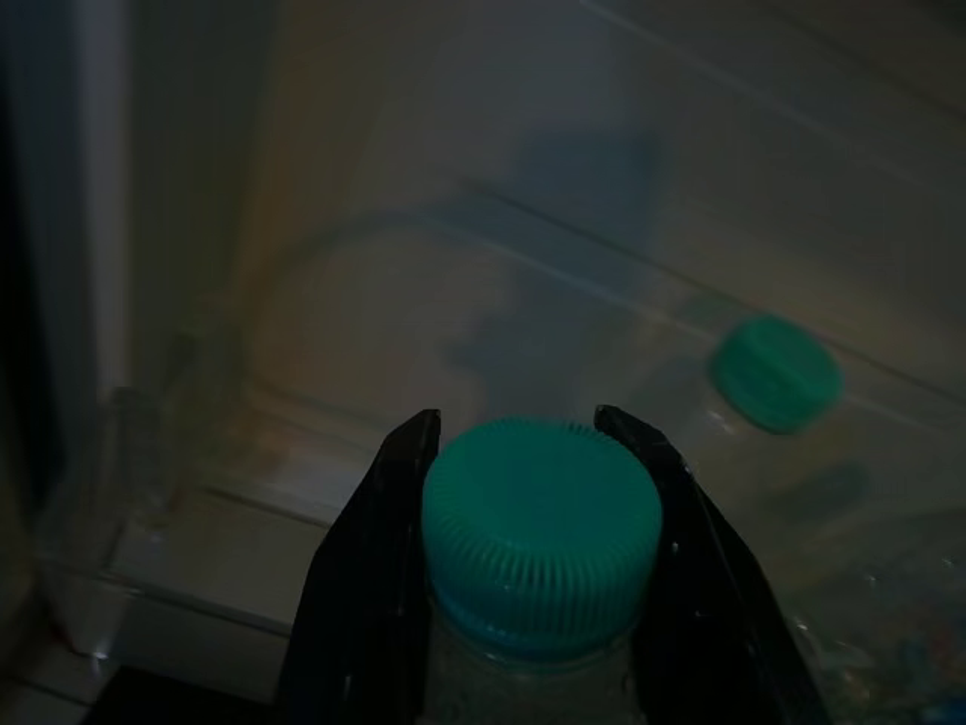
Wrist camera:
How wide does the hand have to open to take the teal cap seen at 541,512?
around 26 millimeters
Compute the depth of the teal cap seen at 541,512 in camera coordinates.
around 68 millimeters
